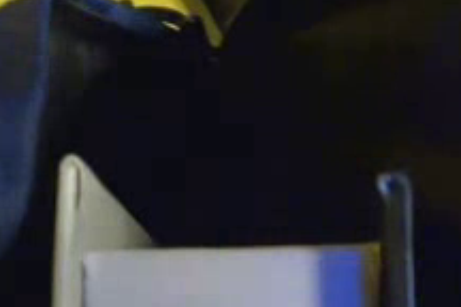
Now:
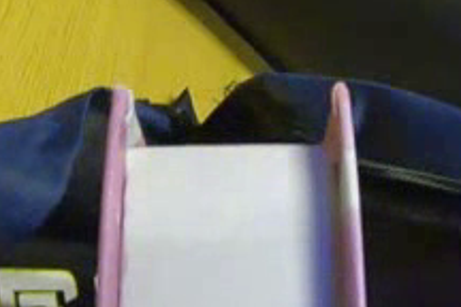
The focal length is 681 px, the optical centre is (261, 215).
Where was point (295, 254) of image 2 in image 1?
moved
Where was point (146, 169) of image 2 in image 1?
moved
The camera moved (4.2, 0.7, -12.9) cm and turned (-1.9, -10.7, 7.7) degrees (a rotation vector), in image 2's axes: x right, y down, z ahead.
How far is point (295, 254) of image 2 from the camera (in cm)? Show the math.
Same point in image 1: it moved, so can't triangulate
Depth ≈ 10.3 cm
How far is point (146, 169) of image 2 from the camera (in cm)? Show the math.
Same point in image 1: it moved, so can't triangulate
Depth ≈ 10.6 cm
